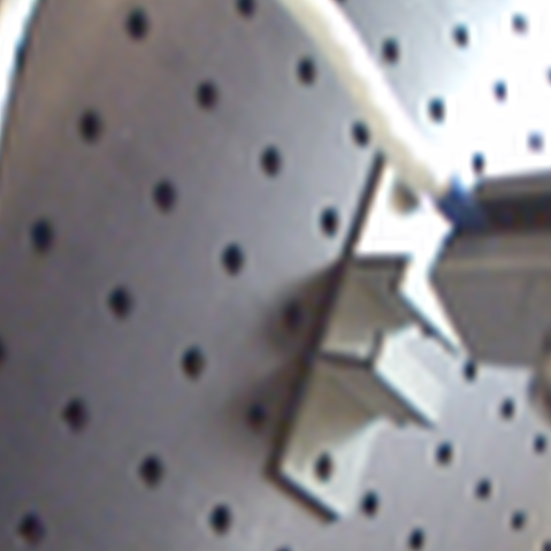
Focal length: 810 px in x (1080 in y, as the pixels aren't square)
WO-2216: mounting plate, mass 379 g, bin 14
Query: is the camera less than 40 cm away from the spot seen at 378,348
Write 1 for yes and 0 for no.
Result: 1
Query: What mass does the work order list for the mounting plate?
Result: The work order lists it at 379 g.
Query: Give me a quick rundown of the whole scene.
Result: A blurry, tilted view of a grey metal-looking surface covered in a grid of dark holes. A pale angular bracket-like part sits right of centre, with a whitish cable or tube coming down from the top to a small blue piece beside it. There's a strong bright patch at the upper right.
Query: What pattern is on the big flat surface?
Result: Evenly spaced dark round holes
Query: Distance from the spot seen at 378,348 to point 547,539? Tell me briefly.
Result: Roughly 13.7 cm.
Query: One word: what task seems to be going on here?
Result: Unclear
